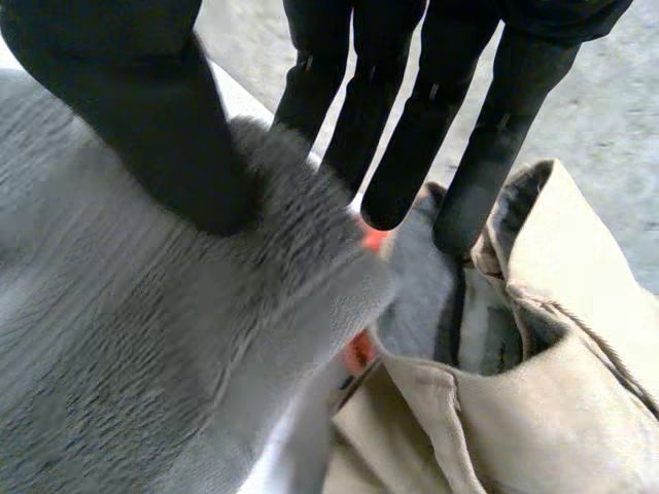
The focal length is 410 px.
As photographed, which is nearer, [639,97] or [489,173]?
[489,173]

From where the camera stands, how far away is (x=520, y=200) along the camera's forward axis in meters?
0.192

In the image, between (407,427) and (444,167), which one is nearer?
(407,427)

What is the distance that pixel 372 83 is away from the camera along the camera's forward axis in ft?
0.432

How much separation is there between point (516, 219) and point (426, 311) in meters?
0.059

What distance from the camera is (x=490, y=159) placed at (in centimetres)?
12.1

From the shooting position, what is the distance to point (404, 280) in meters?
0.189

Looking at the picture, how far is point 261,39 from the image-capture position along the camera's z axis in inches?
20.46

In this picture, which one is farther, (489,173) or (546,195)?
(546,195)

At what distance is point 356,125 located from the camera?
0.135 meters

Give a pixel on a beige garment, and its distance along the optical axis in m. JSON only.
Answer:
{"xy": [556, 391], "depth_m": 0.099}

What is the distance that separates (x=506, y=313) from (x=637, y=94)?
1.324 feet

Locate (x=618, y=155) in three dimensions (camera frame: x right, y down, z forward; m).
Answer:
(0.332, -0.100, 0.456)

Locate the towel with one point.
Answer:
(135, 350)

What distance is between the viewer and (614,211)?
481mm

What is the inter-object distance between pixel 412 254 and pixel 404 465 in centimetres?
10.4

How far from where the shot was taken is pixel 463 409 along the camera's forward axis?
10.5cm

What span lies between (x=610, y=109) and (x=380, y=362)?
1.498 feet

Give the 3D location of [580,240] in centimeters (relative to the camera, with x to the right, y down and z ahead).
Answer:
(10.6, -0.1, 16.8)
